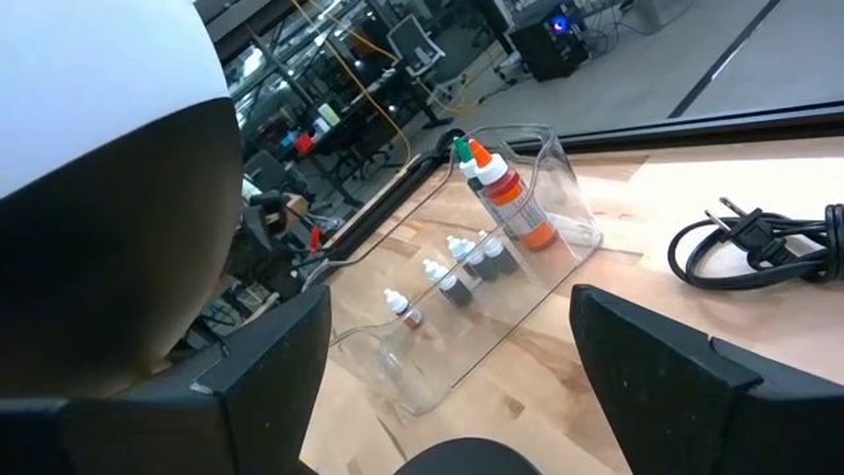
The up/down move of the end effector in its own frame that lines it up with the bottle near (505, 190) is 41 mm down.
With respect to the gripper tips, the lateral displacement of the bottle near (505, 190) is 64 mm right.
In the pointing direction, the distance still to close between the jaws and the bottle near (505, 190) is 274 mm.
